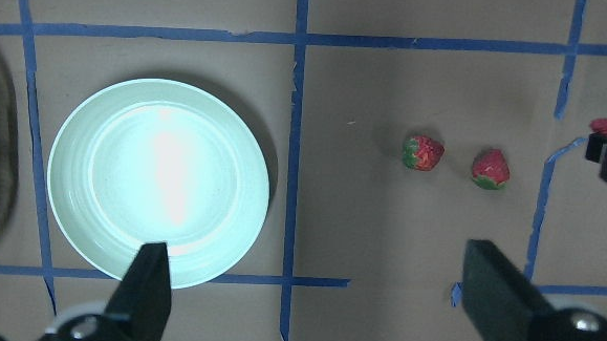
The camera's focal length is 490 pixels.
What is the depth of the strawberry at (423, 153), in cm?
44.0
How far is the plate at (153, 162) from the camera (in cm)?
43.3
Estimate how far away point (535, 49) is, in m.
0.43
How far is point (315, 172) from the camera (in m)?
0.46
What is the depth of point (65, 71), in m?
0.43
